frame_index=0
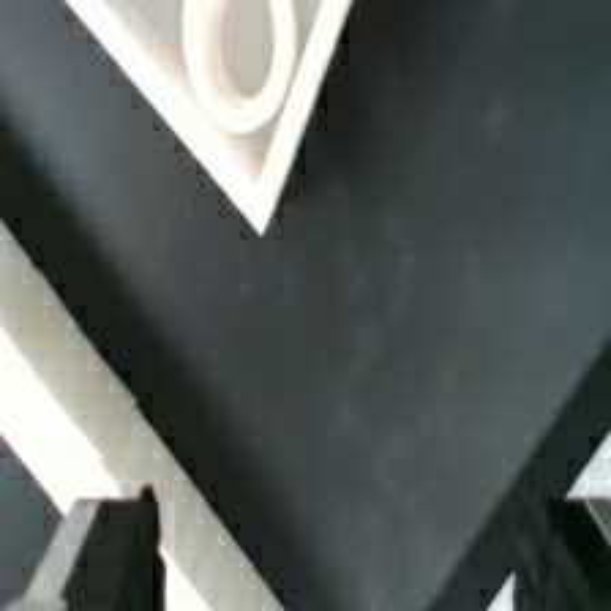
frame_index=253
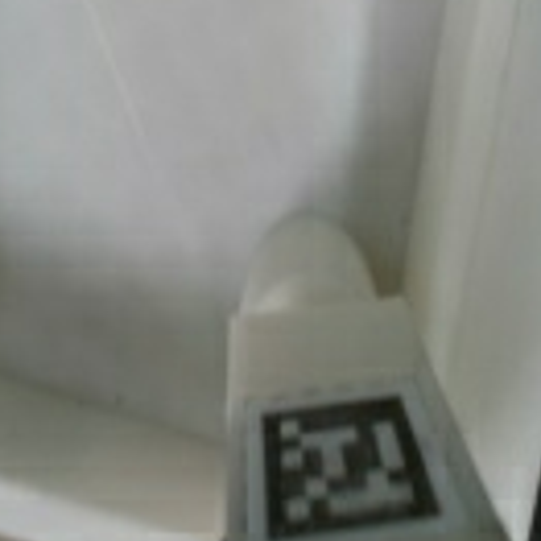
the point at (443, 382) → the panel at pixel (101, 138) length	3.1 inches
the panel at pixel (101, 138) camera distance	5.7 inches
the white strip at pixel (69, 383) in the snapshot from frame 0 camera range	6.4 inches
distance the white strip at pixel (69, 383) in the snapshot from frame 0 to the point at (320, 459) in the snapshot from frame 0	3.9 inches
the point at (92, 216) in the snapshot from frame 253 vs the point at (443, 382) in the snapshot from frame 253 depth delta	0.9 inches
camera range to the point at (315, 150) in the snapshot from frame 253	5.7 inches
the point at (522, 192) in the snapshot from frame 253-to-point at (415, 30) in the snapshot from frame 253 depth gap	0.8 inches
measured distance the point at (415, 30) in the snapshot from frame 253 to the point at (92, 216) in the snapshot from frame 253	2.9 inches
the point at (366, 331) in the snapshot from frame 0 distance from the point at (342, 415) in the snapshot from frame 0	0.9 inches
